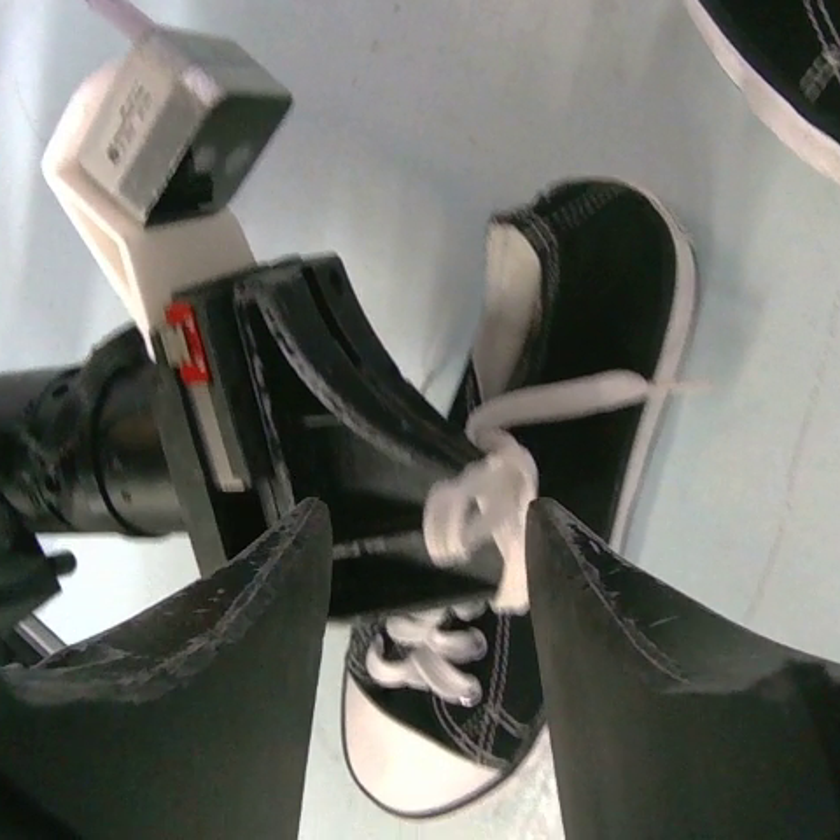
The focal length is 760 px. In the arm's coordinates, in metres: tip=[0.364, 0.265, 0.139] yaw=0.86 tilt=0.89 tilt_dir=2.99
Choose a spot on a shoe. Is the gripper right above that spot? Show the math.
Shoe: at (588, 293)
Where the gripper would land: (606, 431)
Error right in the image ≈ 0.000 m
Error up in the image ≈ 0.042 m
Image right, in the arm's axes = (cos(yaw), sin(yaw)) = (cos(0.86), sin(0.86)) = (0.652, 0.758)
Image up, in the arm's axes = (-sin(yaw), cos(yaw)) = (-0.758, 0.652)
Move = error right × image right + error up × image up = 0.000 × (0.652, 0.758) + 0.042 × (-0.758, 0.652) = (-0.032, 0.027) m
New position = tip + move = (0.364, 0.265) + (-0.032, 0.027) = (0.332, 0.292) m
Distance to move = √((-0.032)² + 0.027²) = 0.042 m
Lined up (within 0.02 m)? 0.042 ≥ 0.02, so no
